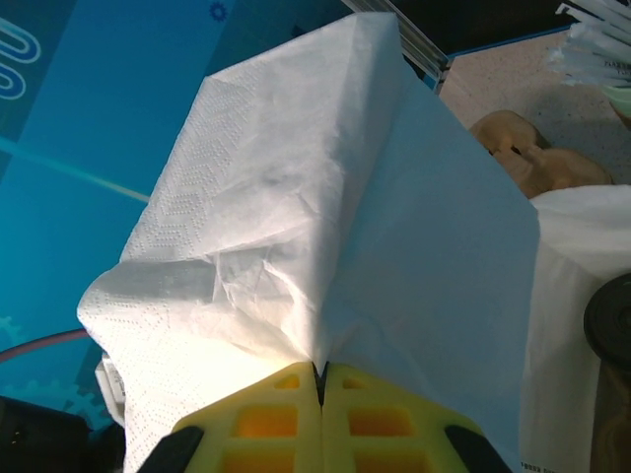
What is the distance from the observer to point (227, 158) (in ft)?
0.41

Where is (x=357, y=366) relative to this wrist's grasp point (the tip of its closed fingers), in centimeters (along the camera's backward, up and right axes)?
(-0.5, 0.3, 0.9)

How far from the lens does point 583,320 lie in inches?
14.15

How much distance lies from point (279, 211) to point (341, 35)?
6.5 centimetres

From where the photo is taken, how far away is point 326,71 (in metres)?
0.12

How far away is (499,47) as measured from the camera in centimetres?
68.6

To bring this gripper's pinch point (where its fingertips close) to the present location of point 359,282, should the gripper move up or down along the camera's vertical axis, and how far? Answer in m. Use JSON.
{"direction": "up", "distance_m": 0.023}

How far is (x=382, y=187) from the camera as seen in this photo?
0.12m

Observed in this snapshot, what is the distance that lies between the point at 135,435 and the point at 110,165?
558 mm

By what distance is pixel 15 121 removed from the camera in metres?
0.52

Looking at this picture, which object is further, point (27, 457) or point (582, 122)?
point (582, 122)

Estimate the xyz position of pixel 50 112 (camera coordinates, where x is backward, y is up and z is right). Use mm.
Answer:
(-535, 179, -373)

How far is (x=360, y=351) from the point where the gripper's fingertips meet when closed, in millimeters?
13

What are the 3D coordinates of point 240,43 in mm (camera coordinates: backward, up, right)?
(-651, 334, -130)

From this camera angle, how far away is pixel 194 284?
0.333 ft

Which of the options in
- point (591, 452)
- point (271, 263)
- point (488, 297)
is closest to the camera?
point (271, 263)

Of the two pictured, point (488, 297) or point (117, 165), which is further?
point (117, 165)

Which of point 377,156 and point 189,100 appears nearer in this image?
point 377,156

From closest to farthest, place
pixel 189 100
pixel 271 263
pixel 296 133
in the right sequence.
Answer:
1. pixel 271 263
2. pixel 296 133
3. pixel 189 100

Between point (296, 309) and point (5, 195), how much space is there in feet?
2.04

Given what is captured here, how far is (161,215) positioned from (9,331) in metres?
0.61

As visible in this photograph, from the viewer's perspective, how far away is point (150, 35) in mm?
579

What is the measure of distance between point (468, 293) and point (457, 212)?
30 millimetres

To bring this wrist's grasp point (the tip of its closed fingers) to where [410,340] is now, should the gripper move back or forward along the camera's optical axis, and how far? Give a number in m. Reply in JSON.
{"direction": "forward", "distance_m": 0.024}

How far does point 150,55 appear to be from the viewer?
1.914 ft

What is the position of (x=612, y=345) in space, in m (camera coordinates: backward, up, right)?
(-0.304, -0.083, 0.235)

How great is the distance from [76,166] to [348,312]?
602mm
